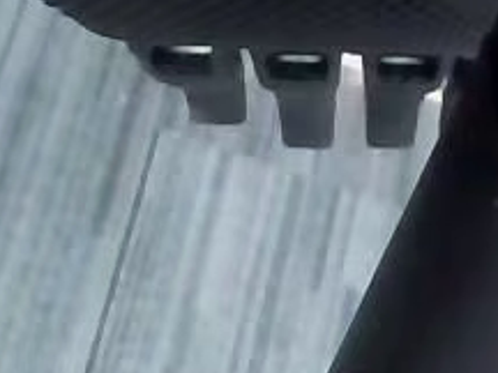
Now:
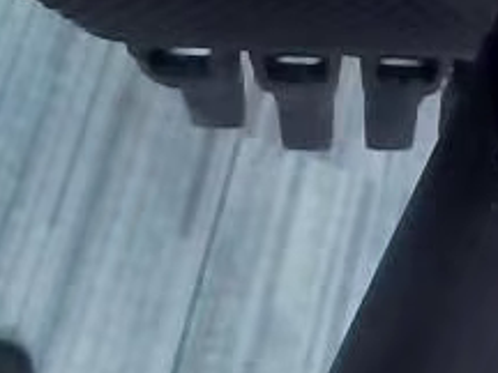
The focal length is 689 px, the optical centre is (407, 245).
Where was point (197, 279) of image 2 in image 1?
[111, 281]
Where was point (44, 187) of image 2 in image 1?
out of view
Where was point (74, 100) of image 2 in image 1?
out of view
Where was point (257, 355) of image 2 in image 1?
[177, 361]
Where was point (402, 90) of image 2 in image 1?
on the gripper
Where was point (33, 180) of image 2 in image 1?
out of view
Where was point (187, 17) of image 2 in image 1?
on the gripper
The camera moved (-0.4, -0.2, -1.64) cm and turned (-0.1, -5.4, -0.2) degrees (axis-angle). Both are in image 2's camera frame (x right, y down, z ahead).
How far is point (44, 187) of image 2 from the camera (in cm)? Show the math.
Match in image 1: out of view, so can't triangulate
Depth by eye ~ 56.7 cm
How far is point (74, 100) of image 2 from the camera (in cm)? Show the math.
Match in image 1: out of view, so can't triangulate
Depth by eye ~ 58.4 cm
